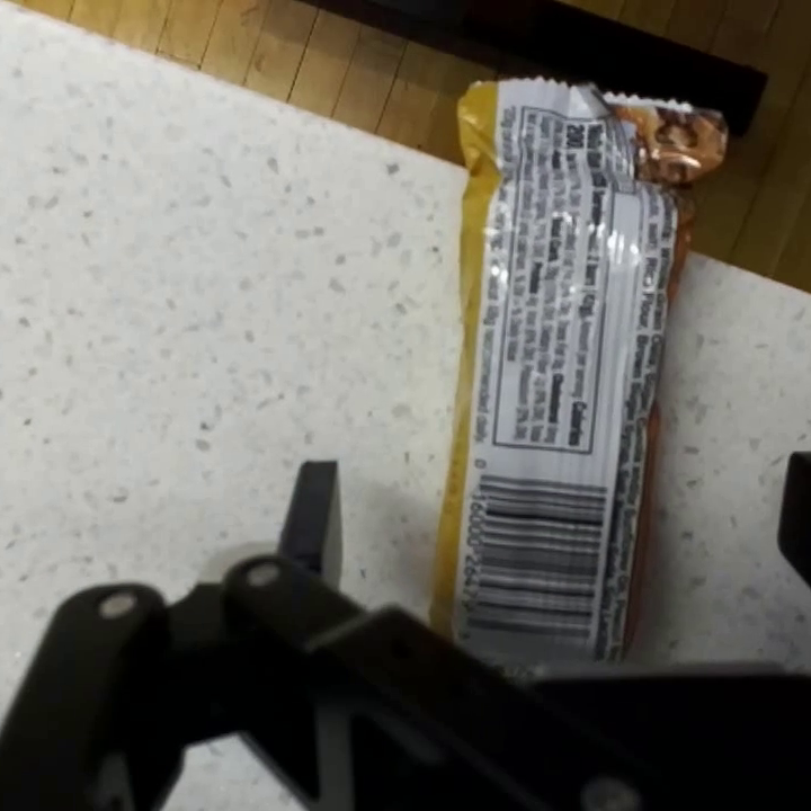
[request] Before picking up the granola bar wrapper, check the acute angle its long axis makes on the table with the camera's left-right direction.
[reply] 87 deg
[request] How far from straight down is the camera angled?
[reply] 7 deg
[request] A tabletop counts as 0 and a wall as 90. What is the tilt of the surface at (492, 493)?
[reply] 11 deg
